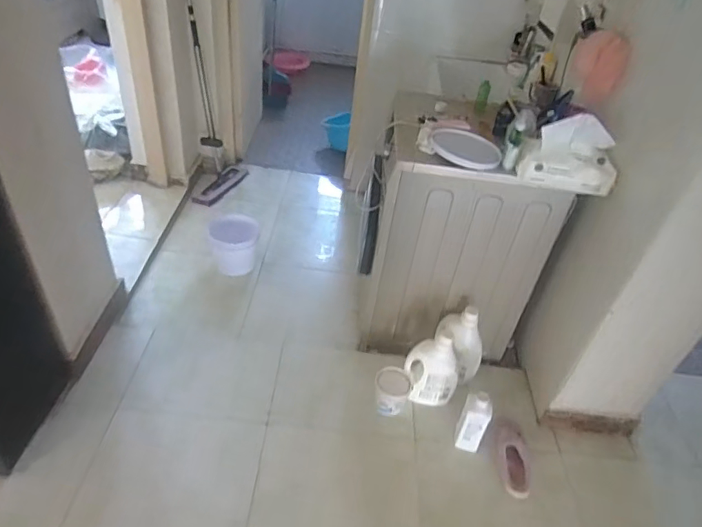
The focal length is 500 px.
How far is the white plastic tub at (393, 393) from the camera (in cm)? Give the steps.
Edge pixels: (393, 366), (393, 415)
Real size ≈ 16.7 cm
Size in pixels = 415 − 366 = 49 px
Distance from the camera = focal length × real size ÷ size in pixels = 500 × 16.7 ÷ 49 = 170.4 cm
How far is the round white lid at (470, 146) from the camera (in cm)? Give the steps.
Edge pixels: (430, 136), (501, 160)
Real size ≈ 23.2 cm
Size in pixels = √((501 − 430)² + (160 − 136)²) = 75 px
Distance from the camera = focal length × real size ÷ size in pixels = 500 × 23.2 ÷ 75 = 154.7 cm
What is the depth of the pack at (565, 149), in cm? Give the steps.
Edge pixels: (515, 170), (616, 170)
Real size ≈ 27.8 cm
Size in pixels = 616 − 515 = 101 px
Distance from the camera = focal length × real size ÷ size in pixels = 500 × 27.8 ÷ 101 = 137.6 cm
